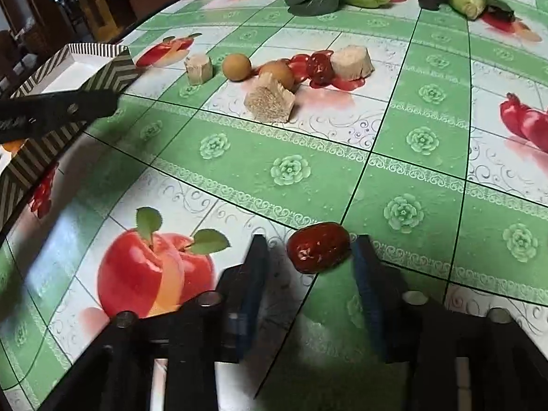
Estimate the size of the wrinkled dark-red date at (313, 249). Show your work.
Actual size: about 2.8 cm
Endpoints: (289, 258), (350, 237)
Size in pixels = sqrt((350 - 289)^2 + (258 - 237)^2) = 65 px
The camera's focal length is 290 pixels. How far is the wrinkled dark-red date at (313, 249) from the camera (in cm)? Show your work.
Depth = focal length * actual size / size in pixels = 290 * 2.8 / 65 = 12.5 cm
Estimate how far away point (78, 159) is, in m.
0.20
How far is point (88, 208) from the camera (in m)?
0.16
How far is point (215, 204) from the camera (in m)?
0.16
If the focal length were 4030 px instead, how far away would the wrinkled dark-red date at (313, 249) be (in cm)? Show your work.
Depth = focal length * actual size / size in pixels = 4030 * 2.8 / 65 = 173.6 cm
